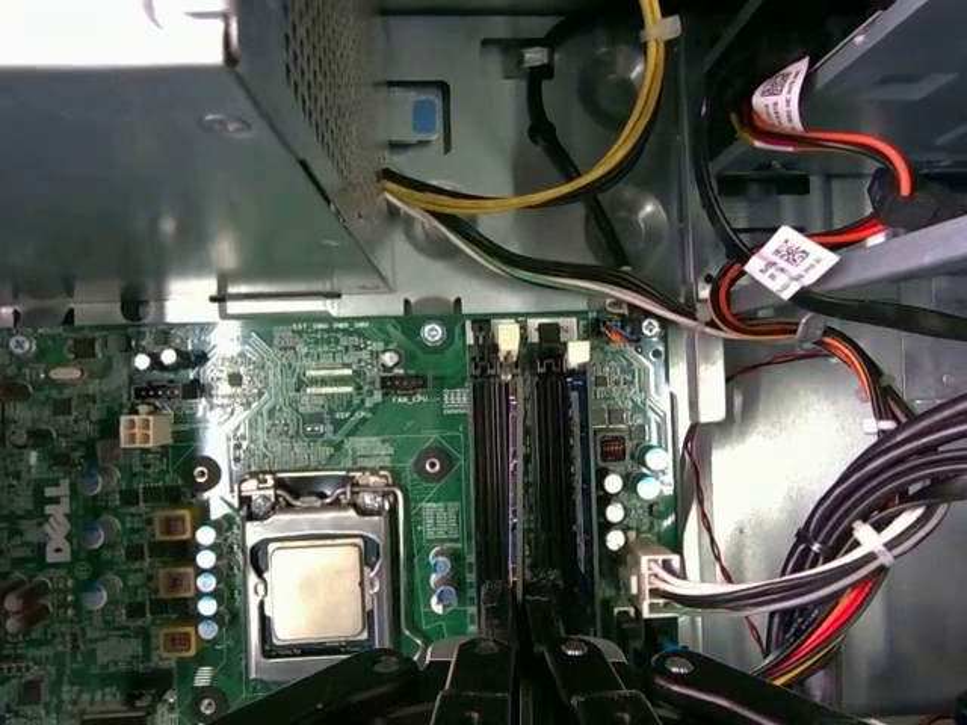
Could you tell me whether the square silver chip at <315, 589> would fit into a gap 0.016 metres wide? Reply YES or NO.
NO
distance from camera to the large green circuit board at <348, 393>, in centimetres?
19.7 centimetres
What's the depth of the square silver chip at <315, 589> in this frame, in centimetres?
18.9 centimetres
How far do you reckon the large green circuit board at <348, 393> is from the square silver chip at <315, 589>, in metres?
0.063 metres
